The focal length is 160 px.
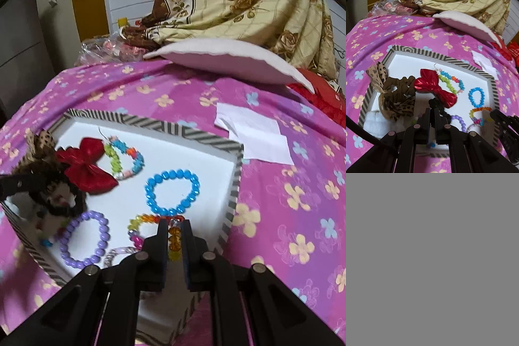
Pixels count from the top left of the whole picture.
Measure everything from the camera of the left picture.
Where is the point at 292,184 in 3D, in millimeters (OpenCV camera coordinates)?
(175, 14, 191)

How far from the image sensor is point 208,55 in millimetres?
299

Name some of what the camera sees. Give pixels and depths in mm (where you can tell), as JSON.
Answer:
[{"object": "tray", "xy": [152, 125], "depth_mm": 224}, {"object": "pale pillow", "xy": [227, 61], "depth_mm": 305}, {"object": "rainbow bead bracelet", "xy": [149, 219]}, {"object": "flowered blanket", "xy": [246, 24]}, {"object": "blue bracelet", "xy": [172, 192]}, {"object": "multicolour bracelet", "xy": [125, 157]}]

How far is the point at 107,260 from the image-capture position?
0.14 m

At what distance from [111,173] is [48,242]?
0.420 ft

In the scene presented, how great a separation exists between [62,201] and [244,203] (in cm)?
23.1

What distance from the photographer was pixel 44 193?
184mm

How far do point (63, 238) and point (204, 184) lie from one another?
185mm

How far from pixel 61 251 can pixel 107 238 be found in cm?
6.7

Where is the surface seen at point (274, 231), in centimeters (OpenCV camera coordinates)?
(12.0, 6.7, 15.4)

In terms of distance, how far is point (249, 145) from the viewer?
0.22 metres

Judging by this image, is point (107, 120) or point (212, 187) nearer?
point (212, 187)

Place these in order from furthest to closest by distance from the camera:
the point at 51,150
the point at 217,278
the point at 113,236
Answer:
1. the point at 51,150
2. the point at 113,236
3. the point at 217,278

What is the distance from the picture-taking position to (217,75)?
0.39 meters

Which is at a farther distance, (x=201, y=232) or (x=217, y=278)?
(x=201, y=232)

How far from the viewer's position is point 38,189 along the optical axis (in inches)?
5.09

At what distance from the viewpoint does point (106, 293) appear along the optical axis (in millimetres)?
60

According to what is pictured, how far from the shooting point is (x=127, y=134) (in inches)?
9.98
